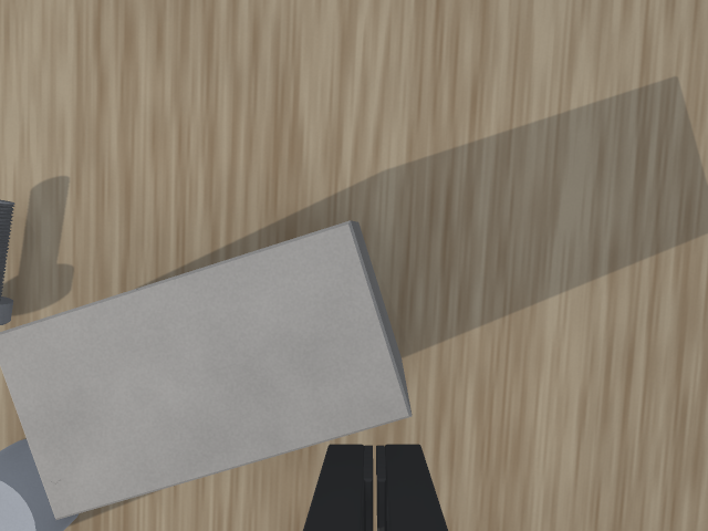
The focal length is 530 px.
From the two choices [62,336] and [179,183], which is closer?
[62,336]

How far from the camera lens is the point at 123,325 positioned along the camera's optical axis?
0.434 ft

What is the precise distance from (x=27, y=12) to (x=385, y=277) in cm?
15.7

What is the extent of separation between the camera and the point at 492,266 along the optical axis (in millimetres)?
185

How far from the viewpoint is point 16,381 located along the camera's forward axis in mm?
135

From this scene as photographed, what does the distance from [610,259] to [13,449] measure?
0.221 metres

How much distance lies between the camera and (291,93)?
0.184m

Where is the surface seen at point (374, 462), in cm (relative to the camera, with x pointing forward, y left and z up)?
(19.3, -0.7, -7.2)

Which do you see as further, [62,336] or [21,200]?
[21,200]

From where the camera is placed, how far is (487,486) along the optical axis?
191 millimetres

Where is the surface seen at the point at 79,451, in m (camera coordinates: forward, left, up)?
(0.135, 0.071, -0.048)

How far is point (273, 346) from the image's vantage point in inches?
5.16

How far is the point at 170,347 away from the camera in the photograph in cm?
13.2

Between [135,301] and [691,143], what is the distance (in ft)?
0.602

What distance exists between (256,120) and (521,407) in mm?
139

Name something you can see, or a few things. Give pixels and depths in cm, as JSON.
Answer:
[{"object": "block", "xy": [206, 371], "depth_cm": 13.2}, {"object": "cylinder", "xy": [24, 493], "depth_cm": 17.0}]

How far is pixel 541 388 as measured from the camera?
0.188 m

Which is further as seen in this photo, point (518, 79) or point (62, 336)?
point (518, 79)
